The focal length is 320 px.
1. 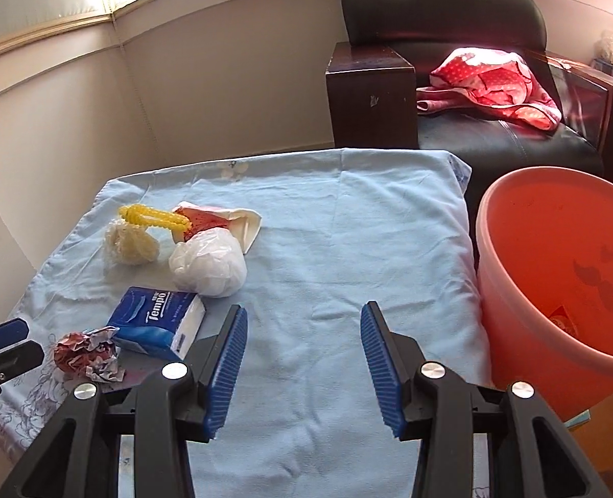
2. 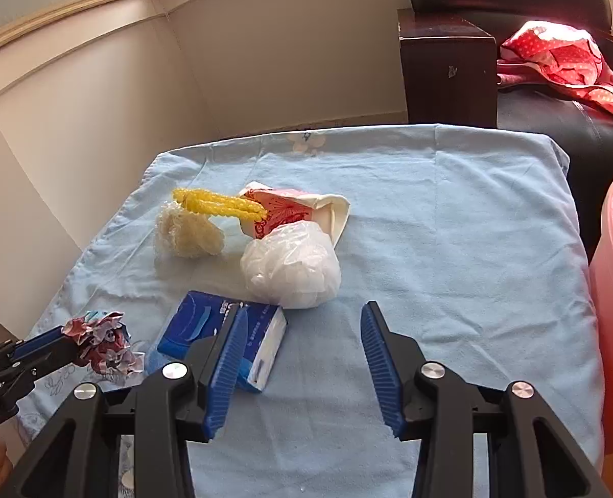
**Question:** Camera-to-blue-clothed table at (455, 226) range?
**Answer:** 22.6 cm

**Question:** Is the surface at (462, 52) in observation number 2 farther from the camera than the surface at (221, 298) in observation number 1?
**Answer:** Yes

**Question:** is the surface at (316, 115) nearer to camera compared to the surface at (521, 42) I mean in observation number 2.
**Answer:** No

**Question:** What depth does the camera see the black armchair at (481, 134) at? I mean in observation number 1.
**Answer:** 64.7 cm

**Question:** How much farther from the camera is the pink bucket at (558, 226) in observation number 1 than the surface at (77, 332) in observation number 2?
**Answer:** 9.3 cm

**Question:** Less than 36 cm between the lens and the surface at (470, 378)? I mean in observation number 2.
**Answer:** Yes

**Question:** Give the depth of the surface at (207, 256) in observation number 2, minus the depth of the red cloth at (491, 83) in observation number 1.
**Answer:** -42.9 cm

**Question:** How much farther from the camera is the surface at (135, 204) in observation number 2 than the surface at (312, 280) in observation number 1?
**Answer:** 12.2 cm

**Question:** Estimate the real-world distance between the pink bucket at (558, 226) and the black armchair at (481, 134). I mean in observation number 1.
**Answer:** 49.1 cm

